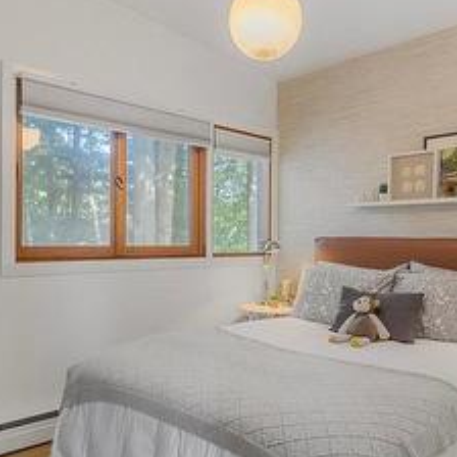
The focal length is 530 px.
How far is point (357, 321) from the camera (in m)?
2.506
